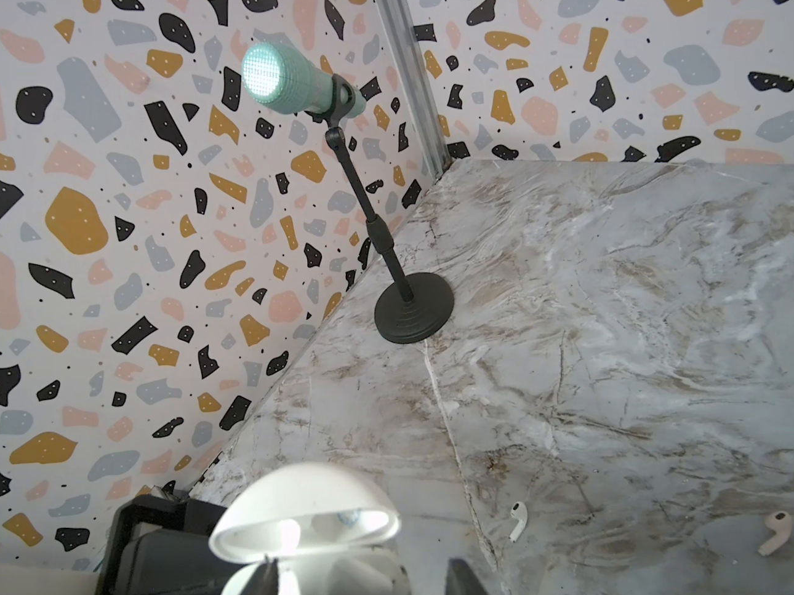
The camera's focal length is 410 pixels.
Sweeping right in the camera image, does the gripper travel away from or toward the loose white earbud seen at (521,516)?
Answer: toward
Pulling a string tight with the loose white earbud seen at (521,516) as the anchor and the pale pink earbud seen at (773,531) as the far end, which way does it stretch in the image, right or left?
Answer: right
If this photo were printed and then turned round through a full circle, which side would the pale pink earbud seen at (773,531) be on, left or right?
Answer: right
